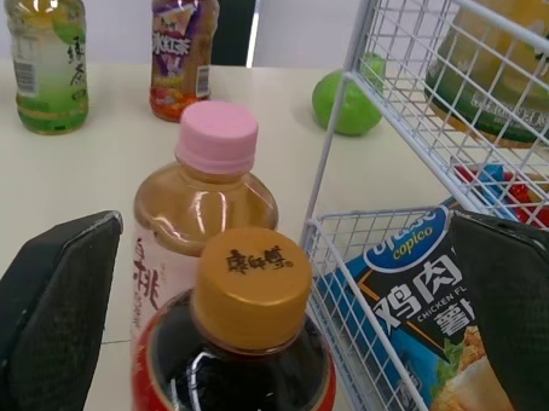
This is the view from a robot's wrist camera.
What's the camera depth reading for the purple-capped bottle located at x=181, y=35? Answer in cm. About 42.2 centimeters.
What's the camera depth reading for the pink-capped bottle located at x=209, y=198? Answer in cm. About 18.1 centimeters.
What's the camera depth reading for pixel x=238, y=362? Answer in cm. About 12.6 centimeters.
